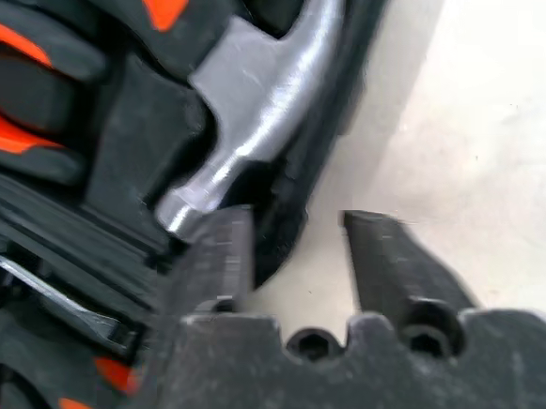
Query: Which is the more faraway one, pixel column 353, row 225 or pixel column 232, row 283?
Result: Pixel column 353, row 225
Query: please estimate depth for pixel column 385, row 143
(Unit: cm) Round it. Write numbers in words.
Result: Twelve centimetres
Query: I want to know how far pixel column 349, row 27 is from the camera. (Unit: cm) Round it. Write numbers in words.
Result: Eleven centimetres
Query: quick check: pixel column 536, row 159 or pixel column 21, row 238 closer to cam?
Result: Pixel column 536, row 159
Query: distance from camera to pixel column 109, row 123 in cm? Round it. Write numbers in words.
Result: Twelve centimetres
